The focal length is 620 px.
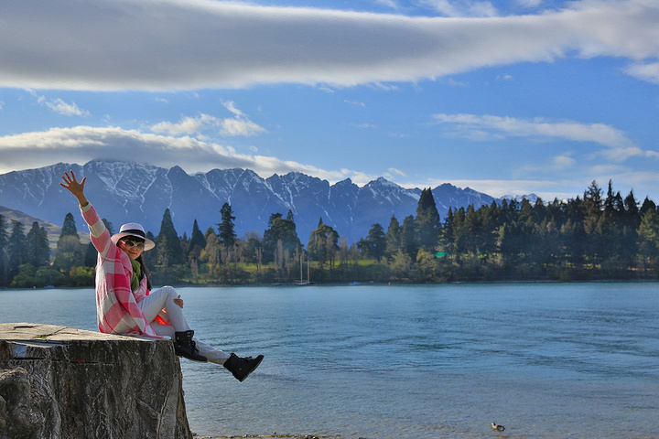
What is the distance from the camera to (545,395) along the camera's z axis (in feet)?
56.5

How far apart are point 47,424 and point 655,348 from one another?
2984cm

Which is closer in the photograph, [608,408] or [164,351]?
[164,351]

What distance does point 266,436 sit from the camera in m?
11.9

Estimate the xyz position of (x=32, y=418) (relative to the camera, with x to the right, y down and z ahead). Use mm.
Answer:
(-2777, 1861, 5797)

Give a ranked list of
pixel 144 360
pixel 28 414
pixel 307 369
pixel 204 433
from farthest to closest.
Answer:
1. pixel 307 369
2. pixel 204 433
3. pixel 144 360
4. pixel 28 414

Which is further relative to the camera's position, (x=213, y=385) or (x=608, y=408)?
(x=213, y=385)

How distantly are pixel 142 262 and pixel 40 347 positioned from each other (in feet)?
7.76

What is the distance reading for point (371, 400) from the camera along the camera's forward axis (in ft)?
54.5

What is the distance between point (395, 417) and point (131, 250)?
8.68 meters

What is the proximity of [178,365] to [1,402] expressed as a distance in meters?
2.00

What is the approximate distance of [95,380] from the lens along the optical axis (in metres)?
6.49

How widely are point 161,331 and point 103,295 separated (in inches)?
34.5

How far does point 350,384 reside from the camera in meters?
19.5

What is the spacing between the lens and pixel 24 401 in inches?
226

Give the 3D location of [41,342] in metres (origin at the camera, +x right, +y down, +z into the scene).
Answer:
(-2.91, 1.25, 6.28)

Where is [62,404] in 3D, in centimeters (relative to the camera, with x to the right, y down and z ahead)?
(-271, 188, 630)

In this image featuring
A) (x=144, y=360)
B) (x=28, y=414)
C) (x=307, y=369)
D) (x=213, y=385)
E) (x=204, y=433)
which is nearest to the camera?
(x=28, y=414)

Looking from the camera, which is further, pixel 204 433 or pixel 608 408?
pixel 608 408

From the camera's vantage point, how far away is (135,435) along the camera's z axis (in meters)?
6.77

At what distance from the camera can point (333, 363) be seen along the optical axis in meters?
25.2

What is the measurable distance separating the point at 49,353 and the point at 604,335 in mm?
36963

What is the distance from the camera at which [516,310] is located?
6241 cm
